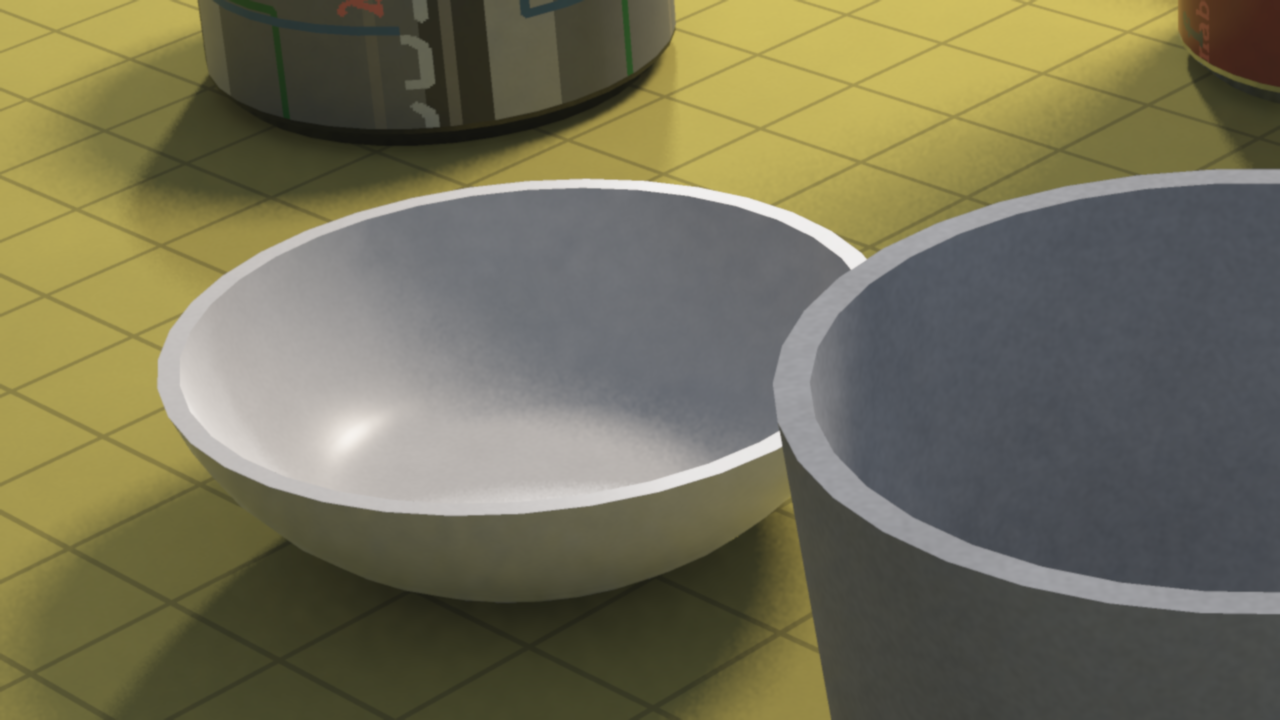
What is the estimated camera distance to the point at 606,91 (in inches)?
24.98

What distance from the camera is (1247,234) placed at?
32.7 cm

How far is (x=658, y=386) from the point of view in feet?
1.741

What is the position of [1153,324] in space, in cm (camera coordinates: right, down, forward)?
(4.6, -0.3, 33.1)

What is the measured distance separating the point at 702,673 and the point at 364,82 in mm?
182

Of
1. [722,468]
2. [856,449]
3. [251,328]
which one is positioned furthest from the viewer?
[251,328]

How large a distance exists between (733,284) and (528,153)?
0.102m

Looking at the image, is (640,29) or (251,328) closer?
(251,328)

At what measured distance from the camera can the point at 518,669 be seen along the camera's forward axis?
1.562ft

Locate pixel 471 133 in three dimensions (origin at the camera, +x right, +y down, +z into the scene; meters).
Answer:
(-0.029, -0.039, 0.627)

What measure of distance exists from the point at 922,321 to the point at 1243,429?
0.115ft

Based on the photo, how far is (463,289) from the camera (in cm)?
54.0

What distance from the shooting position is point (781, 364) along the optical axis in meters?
0.301

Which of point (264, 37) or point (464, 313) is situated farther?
point (264, 37)

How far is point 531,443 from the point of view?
0.522 metres

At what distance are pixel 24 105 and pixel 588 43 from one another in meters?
0.107

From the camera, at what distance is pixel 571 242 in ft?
1.775

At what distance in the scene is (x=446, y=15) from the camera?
0.615 meters

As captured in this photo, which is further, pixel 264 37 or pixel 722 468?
pixel 264 37

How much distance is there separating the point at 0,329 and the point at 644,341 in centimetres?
11.0

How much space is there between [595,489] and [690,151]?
0.124 m

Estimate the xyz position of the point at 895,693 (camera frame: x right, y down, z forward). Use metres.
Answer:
(0.020, 0.026, 0.285)

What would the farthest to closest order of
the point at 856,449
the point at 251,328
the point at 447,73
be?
the point at 447,73 > the point at 251,328 > the point at 856,449
